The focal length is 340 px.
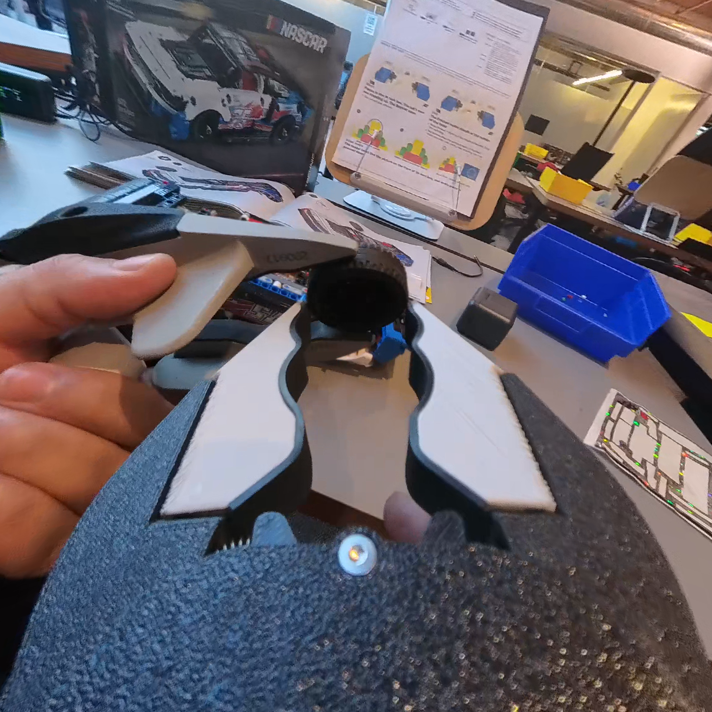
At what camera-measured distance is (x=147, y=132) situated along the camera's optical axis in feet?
2.015

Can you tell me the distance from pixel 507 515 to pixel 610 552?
16 mm

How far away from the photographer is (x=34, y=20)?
237.7 cm

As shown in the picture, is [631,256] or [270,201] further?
[631,256]

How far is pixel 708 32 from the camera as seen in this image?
4.277 metres

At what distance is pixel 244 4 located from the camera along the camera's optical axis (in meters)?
0.463

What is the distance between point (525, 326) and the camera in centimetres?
52.0

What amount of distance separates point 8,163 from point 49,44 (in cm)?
52.2

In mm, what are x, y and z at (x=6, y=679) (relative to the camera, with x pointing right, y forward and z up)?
(-161, 166, -148)

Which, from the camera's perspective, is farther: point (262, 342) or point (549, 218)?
point (549, 218)

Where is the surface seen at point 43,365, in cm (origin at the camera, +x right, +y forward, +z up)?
(-10.0, 11.0, -0.3)

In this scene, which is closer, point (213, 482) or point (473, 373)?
point (213, 482)

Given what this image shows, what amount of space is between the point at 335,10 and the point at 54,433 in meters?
6.003

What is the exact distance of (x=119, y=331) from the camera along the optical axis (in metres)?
0.141

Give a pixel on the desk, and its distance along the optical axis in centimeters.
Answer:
[559,376], 43.5 centimeters

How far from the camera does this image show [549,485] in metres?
0.067

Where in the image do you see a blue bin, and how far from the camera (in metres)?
(585, 298), 0.702 metres

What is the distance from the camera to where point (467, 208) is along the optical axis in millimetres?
629

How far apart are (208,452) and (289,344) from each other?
0.043m
